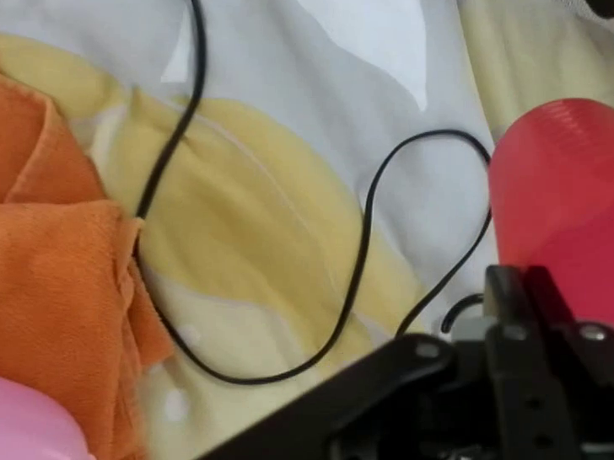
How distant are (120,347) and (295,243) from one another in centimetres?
11.9

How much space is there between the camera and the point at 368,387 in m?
0.106

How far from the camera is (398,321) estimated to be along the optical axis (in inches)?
15.74

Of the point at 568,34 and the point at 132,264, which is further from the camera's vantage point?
the point at 568,34

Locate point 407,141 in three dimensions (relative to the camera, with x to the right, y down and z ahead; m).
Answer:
(0.065, -0.057, 0.392)

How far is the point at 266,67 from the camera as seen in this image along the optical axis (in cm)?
37.1

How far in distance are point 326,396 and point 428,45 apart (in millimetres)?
332

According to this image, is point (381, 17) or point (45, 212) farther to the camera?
point (381, 17)

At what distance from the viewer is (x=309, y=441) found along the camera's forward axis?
9.4 centimetres

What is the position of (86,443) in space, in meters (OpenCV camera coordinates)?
(-0.103, 0.101, 0.310)

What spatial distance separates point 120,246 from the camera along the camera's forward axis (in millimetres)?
319

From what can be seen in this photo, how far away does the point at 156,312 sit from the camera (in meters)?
0.361

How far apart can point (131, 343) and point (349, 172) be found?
0.158 meters

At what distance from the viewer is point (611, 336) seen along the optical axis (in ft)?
0.387

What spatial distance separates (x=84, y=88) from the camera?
35.9 centimetres

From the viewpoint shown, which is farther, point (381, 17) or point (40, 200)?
point (381, 17)

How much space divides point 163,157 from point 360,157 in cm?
11.6
